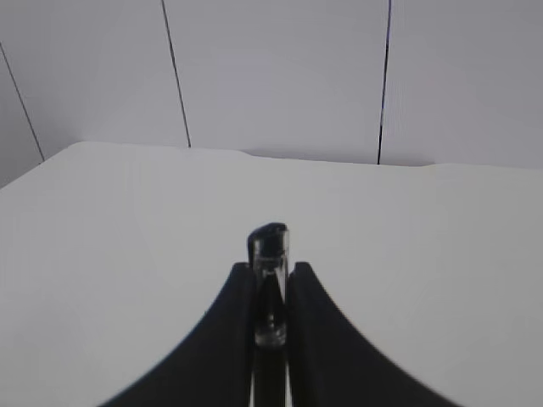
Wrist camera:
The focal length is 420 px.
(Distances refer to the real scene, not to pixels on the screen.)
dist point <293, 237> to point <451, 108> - 34.7 cm
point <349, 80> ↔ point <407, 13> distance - 13.4 cm
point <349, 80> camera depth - 71.4 cm
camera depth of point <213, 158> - 85.6 cm
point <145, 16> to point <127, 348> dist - 57.3 cm
